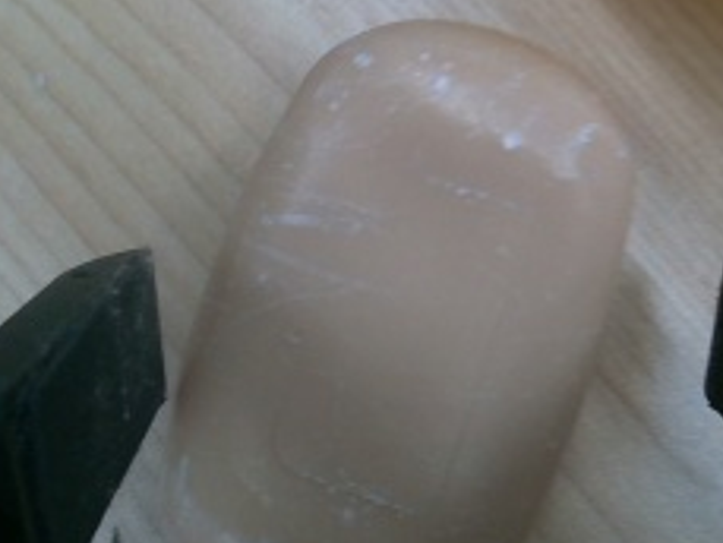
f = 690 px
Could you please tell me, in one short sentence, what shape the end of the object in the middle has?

Its far end is rounded.

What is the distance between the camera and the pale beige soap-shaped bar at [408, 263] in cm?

About 9.7cm.

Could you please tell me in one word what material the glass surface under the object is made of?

Wood

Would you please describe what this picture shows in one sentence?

A smooth, scuffed, beige object with a rounded end lies on a light wooden surface, with dark gripper fingers at the left and right edges.

